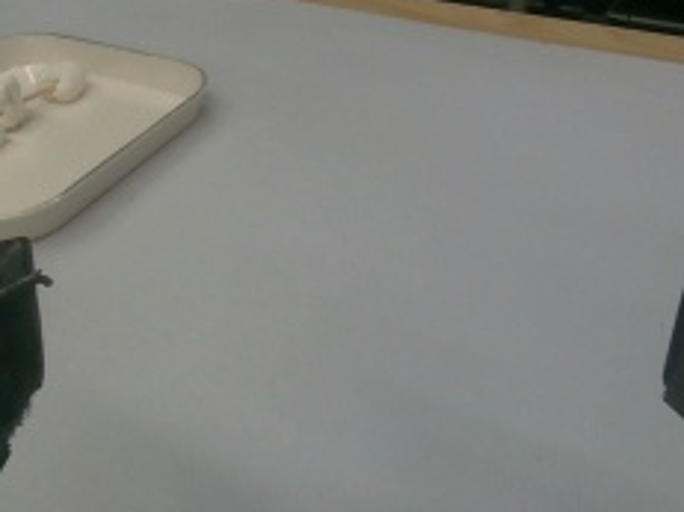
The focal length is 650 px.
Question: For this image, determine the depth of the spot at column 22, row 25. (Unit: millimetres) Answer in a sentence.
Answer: The spot at column 22, row 25 has a depth from the camera of 424 mm.

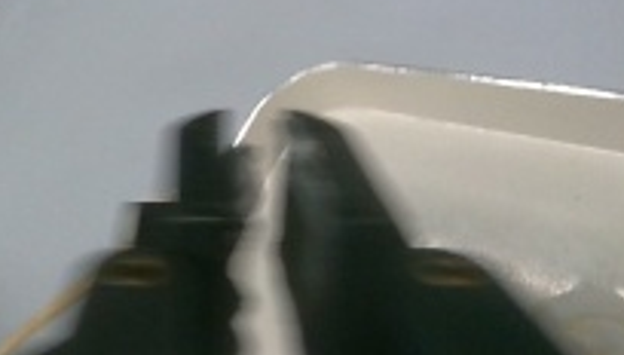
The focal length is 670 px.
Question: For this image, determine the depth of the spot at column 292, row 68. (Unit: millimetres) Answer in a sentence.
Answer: The spot at column 292, row 68 has a depth from the camera of 283 mm.

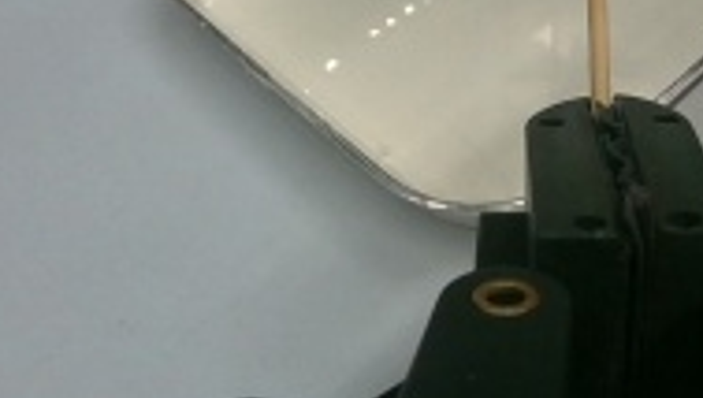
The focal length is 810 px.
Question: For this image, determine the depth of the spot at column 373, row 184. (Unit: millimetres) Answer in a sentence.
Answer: The spot at column 373, row 184 has a depth from the camera of 194 mm.

